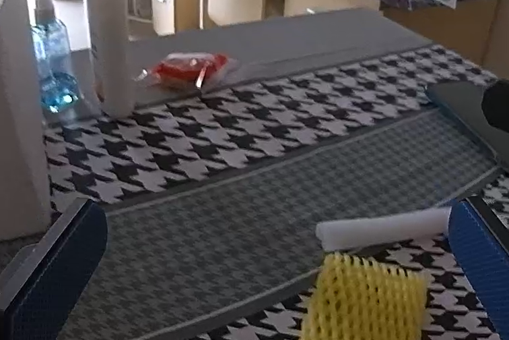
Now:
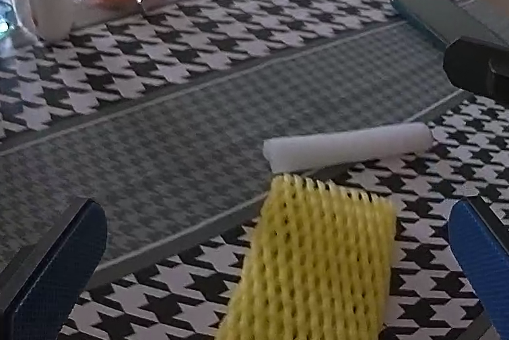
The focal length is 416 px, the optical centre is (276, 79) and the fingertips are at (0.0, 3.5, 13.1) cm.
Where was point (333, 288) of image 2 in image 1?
out of view
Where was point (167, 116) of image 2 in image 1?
[230, 198]
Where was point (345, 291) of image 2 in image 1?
out of view
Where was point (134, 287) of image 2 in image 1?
out of view
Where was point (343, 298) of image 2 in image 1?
out of view
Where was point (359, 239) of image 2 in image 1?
[396, 306]
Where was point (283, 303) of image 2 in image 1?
out of view
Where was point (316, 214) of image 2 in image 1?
[362, 286]
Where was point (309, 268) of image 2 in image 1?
[356, 330]
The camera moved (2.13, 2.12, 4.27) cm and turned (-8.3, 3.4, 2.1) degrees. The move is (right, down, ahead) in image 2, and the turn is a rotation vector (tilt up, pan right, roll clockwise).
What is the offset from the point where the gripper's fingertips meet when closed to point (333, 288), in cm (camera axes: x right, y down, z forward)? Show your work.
In image 1: out of view, so can't triangulate
Depth ~ 16.6 cm
Right of the camera ~ 2.5 cm
Down from the camera ~ 9.2 cm
From the fingertips = (right, down, depth) - fingertips = (2.5, 9.2, 16.6) - (0.0, 3.5, 13.1) = (2.5, 5.7, 3.5) cm
Between the fingers? no
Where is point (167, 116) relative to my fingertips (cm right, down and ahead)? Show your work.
In image 1: (230, 198)
Lens distortion: small
Without the rotation = (230, 198) rotated by (8.3, -3.4, -2.1) degrees = (210, 138)
Shift in x = 210 - 167 = 43 px
Pixels from centre = 210 - 276 = -66 px
Depth = (focal length * move right - pixels from centre * move ahead) / shift = (416 * 2.13 - (-66) * 4.27) / 43 = (886.08 - (-281.82)) / 43 = 1167.9 / 43 = 27.2 cm
Right of the camera ~ -7.3 cm
Down from the camera ~ 2.4 cm
From the fingertips = (right, down, depth) - fingertips = (-7.3, 2.4, 27.2) - (0.0, 3.5, 13.1) = (-7.3, -1.1, 14.1) cm
Between the fingers? no
